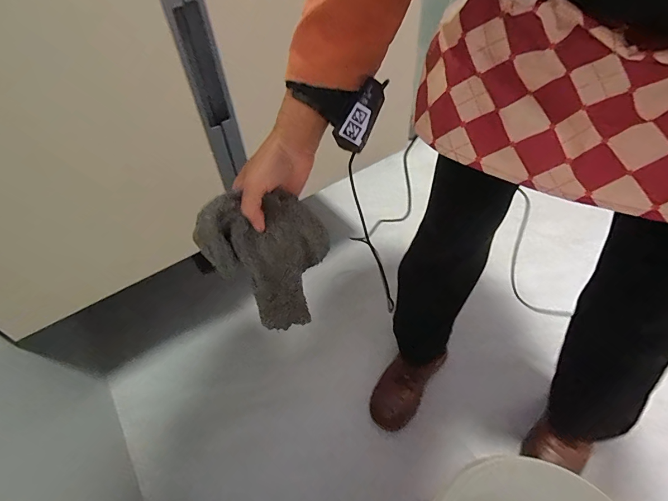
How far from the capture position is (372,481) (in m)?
0.75

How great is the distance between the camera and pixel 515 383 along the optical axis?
0.80 m

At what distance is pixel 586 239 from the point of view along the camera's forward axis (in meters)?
1.04

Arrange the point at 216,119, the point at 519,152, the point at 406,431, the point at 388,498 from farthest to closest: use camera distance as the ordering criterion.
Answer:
the point at 406,431 > the point at 388,498 > the point at 216,119 > the point at 519,152

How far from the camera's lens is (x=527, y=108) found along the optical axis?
39.6cm

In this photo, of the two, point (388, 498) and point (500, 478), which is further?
point (388, 498)

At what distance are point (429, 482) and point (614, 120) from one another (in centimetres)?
68.5

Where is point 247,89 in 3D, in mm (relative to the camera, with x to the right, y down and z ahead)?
(-124, -229, 528)

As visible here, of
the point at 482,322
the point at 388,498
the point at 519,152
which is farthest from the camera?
the point at 482,322

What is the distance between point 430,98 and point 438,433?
2.189 feet

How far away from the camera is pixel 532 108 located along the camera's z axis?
0.40 m

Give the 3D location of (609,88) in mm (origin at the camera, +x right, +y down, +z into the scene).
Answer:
(277, -163, 374)

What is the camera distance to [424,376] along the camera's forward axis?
31.42 inches

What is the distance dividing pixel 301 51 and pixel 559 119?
0.926 ft

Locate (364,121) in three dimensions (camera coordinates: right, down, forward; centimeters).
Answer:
(3.0, -12.9, 37.1)

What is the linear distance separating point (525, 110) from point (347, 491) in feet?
2.45

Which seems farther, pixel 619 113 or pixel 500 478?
pixel 500 478

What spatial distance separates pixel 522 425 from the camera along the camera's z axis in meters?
0.74

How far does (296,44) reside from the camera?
347 mm

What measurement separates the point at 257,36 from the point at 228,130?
0.438 feet

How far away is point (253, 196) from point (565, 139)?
0.34 meters

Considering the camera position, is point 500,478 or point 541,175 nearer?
point 541,175

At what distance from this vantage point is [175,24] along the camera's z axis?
44.2 centimetres
